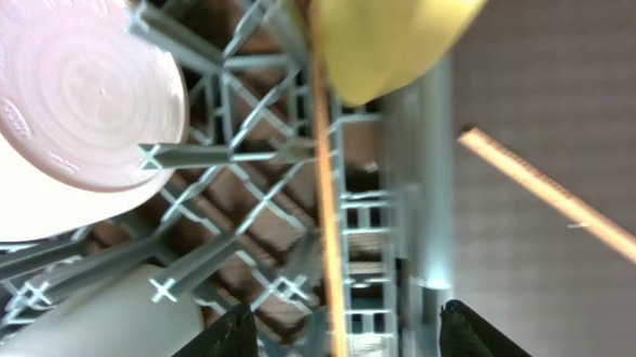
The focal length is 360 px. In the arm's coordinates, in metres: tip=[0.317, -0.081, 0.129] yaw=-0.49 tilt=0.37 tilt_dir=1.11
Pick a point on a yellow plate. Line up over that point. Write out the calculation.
Yellow plate: at (386, 60)
Spot straight below the gripper: (342, 235)
Offset right in the picture ≈ 0.014 m
Offset up in the picture ≈ 0.073 m
Picture right, in the arm's axes = (cos(yaw), sin(yaw)) = (cos(-0.49), sin(-0.49)) = (0.882, -0.471)
Picture up, in the arm's axes = (-sin(yaw), cos(yaw)) = (0.471, 0.882)
Move = offset right · picture right + offset up · picture up = 0.014 · (0.882, -0.471) + 0.073 · (0.471, 0.882) = (0.047, 0.058) m
New position = tip + move = (0.317, -0.081) + (0.047, 0.058) = (0.364, -0.023) m
Length of the move = √(0.047² + 0.058²) = 0.075 m
Lined up already (within 0.02 m)? 0.075 ≥ 0.02, so no
